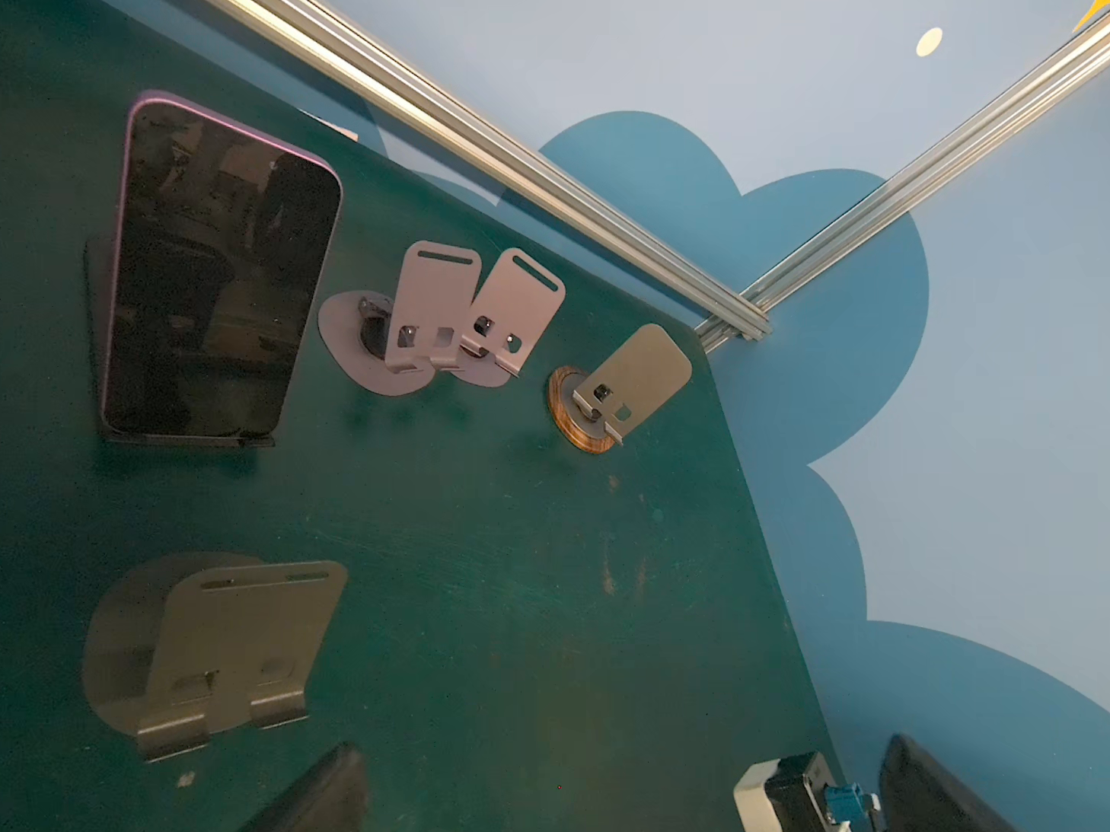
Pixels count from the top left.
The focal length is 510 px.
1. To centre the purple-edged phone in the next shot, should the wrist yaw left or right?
left
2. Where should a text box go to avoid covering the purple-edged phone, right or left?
right
